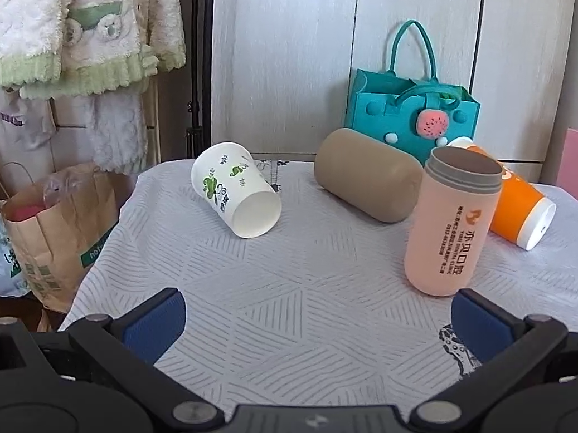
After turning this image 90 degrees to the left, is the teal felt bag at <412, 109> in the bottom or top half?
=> top
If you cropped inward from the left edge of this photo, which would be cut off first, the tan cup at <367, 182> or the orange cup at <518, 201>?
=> the tan cup
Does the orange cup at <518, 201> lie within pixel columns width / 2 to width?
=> yes
